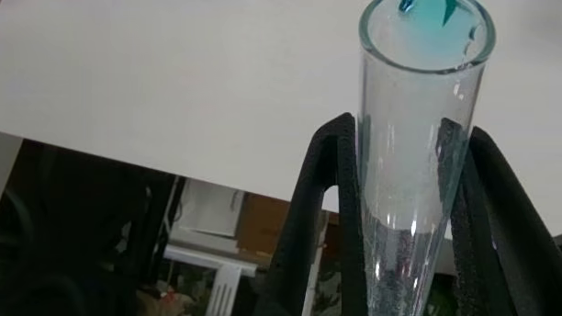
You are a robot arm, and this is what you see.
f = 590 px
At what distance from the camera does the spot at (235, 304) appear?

Approx. 301.4 cm

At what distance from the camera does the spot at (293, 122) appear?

Approx. 34.3 cm

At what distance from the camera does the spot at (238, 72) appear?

Approx. 30.1 cm

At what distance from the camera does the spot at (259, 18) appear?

Approx. 24.9 cm

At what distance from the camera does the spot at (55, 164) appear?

Approx. 136.7 cm

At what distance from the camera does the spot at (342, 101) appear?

Approx. 30.1 cm

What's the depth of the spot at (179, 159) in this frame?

Approx. 46.6 cm

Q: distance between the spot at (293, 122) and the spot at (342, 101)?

Approx. 4.9 cm

